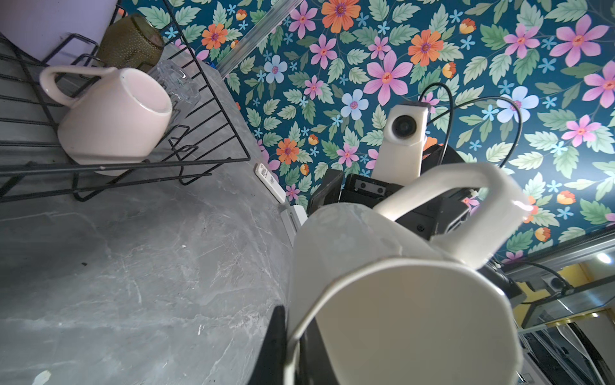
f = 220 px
Need depth of the spot at (254,112) from the camera. Report lengths in cm.
Answer:
81.0
Could you check if the spot at (86,65) is closer to the camera than 56 centimeters?
Answer:
yes
Give me the direct distance from the spot at (41,337) to the spot at (254,112). Report lengths in cm.
Answer:
74.9
